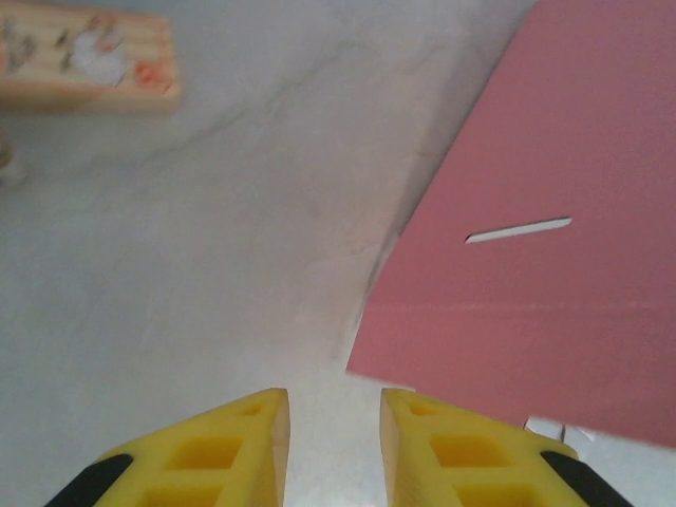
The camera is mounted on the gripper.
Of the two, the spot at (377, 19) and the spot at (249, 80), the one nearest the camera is the spot at (249, 80).
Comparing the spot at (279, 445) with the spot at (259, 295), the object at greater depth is the spot at (259, 295).
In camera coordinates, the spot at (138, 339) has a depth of 5.5 inches.
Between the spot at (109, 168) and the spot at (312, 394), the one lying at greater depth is the spot at (312, 394).
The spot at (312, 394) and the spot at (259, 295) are 1.8 inches apart.
